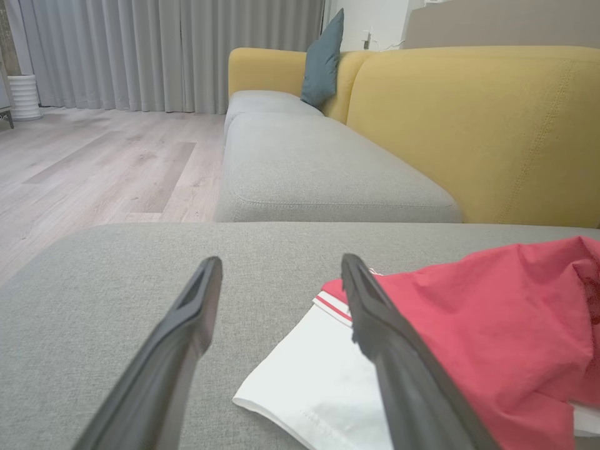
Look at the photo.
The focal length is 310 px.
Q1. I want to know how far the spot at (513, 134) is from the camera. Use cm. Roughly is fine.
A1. 66 cm

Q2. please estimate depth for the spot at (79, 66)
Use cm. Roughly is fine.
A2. 305 cm

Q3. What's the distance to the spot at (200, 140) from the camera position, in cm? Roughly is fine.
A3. 240 cm

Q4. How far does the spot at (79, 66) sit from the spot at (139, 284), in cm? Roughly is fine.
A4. 388 cm

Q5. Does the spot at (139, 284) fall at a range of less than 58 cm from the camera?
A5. yes

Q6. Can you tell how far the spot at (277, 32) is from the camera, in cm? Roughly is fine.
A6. 330 cm

